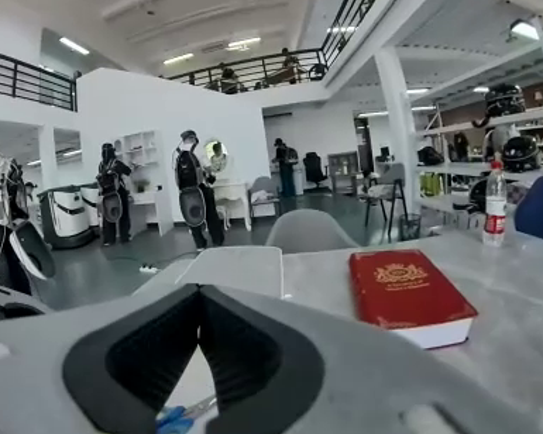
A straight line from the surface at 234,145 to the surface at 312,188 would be 10.8 feet long.
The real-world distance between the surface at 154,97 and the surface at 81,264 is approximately 10.1 feet.
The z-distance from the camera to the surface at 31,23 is 4.3 feet.
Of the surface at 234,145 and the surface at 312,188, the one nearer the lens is the surface at 234,145.
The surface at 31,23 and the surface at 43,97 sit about 5.7 feet from each other.
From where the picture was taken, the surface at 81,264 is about 6.8 feet away.
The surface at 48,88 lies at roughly 7.3 feet from the camera.
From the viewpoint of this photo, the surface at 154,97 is 10.0 feet away.
